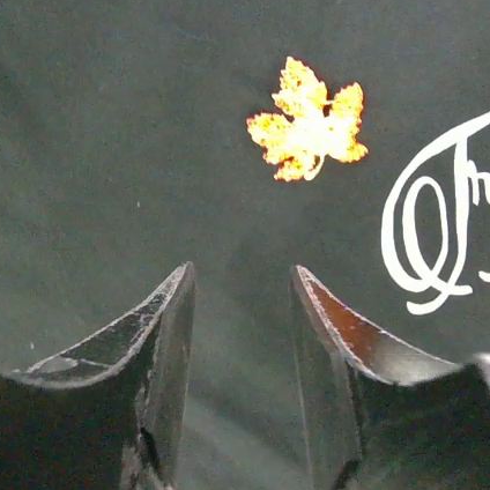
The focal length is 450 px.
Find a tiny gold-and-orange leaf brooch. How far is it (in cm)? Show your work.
Position in the image: (298, 145)
Opposite edges: (302, 63), (310, 179)
Size in pixels = √((310 - 302)² + (179 - 63)²) = 116 px
Actual size ≈ 4.5 cm
Distance = focal length × actual size / size in pixels = 450 × 4.5 / 116 = 17.5 cm
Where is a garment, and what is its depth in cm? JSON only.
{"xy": [74, 81], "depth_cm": 18.0}
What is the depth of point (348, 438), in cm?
6.9
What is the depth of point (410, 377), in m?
0.063
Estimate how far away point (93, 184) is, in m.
0.183
